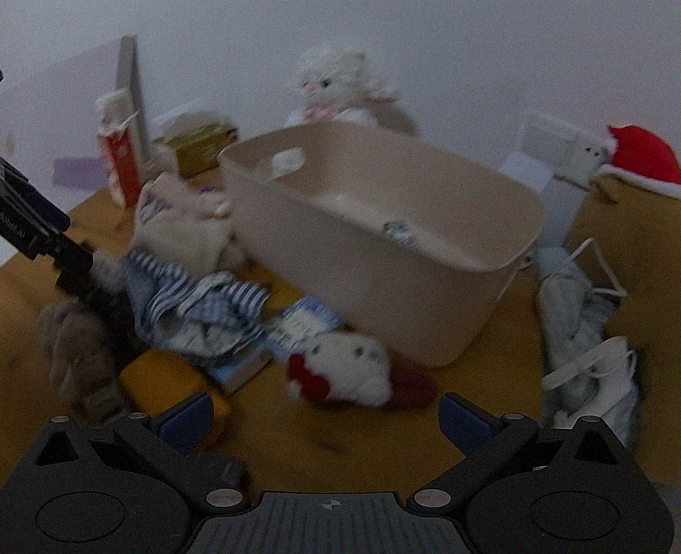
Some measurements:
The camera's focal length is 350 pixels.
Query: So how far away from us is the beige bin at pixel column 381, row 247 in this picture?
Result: 0.226 m
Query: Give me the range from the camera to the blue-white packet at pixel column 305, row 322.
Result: 0.289 m
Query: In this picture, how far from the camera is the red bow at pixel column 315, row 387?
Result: 0.225 m
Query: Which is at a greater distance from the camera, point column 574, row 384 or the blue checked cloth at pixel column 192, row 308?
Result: Point column 574, row 384
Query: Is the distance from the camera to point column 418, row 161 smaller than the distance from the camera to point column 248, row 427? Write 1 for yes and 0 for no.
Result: 0
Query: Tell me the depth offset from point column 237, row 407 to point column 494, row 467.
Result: -0.184 m
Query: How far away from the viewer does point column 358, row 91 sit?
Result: 0.438 m
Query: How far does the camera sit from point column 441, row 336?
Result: 0.244 m
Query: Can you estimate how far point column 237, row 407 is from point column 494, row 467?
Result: 0.222 m
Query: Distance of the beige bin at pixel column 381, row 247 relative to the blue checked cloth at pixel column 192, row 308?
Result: 0.138 m
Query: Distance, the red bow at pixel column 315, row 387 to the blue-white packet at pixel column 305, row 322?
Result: 0.074 m
